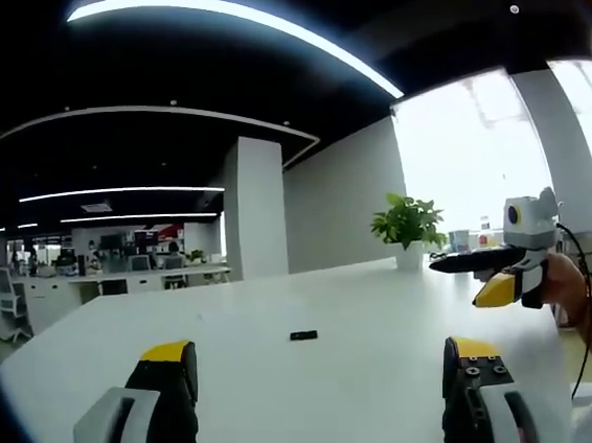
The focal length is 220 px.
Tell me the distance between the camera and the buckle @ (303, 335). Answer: 0.30 metres
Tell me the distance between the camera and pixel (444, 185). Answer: 1.96 metres
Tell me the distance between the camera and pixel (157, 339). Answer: 0.29 metres
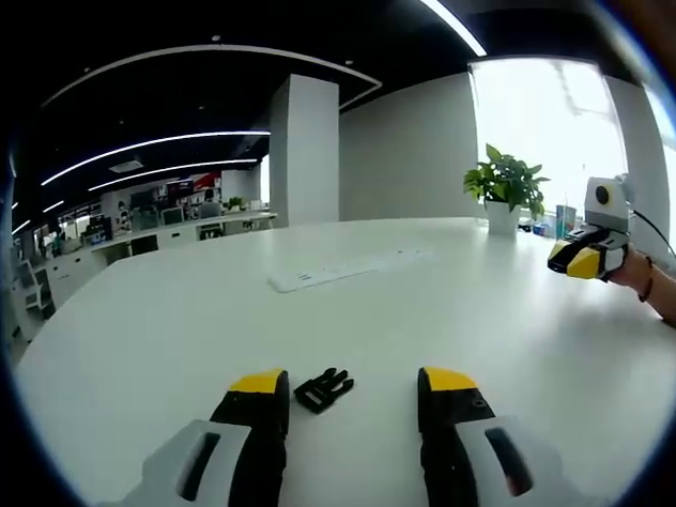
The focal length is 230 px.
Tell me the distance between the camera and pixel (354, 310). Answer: 0.20 metres
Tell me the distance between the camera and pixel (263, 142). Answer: 4.72 metres
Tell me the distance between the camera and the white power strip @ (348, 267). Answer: 0.33 metres
